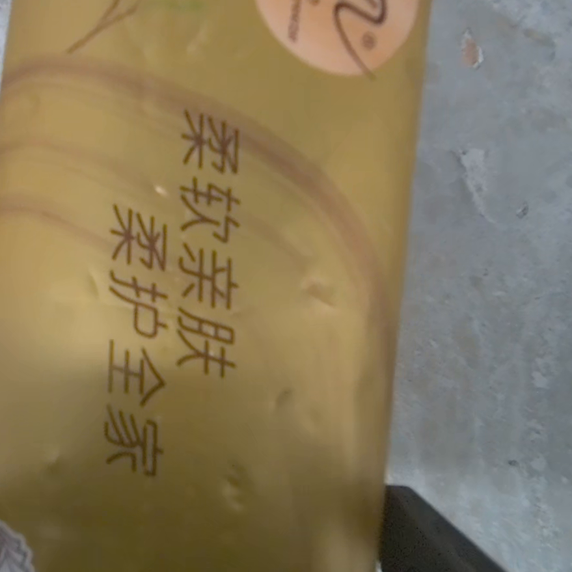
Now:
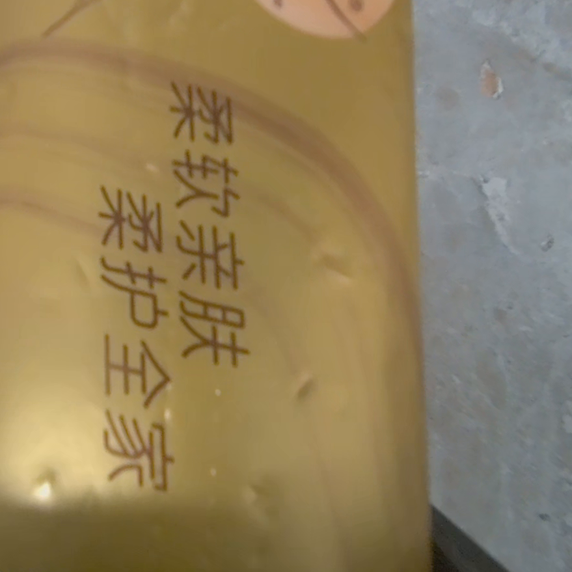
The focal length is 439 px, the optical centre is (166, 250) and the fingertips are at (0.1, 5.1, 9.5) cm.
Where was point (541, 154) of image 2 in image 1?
[519, 123]
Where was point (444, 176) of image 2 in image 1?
[424, 150]
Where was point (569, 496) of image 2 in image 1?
[535, 443]
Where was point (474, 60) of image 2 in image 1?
[455, 30]
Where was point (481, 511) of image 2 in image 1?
[455, 461]
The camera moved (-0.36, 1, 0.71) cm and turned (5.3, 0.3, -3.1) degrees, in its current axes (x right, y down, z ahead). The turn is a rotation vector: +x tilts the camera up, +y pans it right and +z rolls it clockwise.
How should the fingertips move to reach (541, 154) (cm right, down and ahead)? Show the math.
Same point in image 1: (519, 123)
Lens distortion: small
Without the rotation = (519, 123) rotated by (-5.3, -0.3, 3.1) degrees = (513, 185)
Disparity in y = 185 - 154 = 31 px
Pixels from centre = 185 - 250 = -65 px
Depth = (focal length · move down - pixels from centre · move ahead) / disparity = (439 · 1 - (-65) · 0.71) / 31 = (439 - (-46.15)) / 31 = 485.15 / 31 = 15.6 cm
Right of the camera ≈ 13.4 cm
Down from the camera ≈ -3.2 cm
Offset = (right, down, depth) - fingertips = (13.4, -3.2, 15.6) - (0.1, 5.1, 9.5) = (13.3, -8.3, 6.1) cm
Is that point where the fingertips would close? no
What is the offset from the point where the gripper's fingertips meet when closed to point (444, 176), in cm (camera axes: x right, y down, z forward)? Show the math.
Same point in image 1: (424, 150)
Lens distortion: small
Without the rotation = (424, 150) rotated by (-5.3, -0.3, 3.1) degrees = (421, 206)
Disparity in y = 206 - 176 = 30 px
Pixels from centre = 206 - 250 = -44 px
Depth = (focal length · move down - pixels from centre · move ahead) / disparity = (439 · 1 - (-44) · 0.71) / 30 = (439 - (-31.24)) / 30 = 470.24 / 30 = 15.7 cm
Right of the camera ≈ 10.0 cm
Down from the camera ≈ -2.5 cm
Offset = (right, down, depth) - fingertips = (10.0, -2.5, 15.7) - (0.1, 5.1, 9.5) = (9.9, -7.6, 6.2) cm
Is that point where the fingertips would close? no
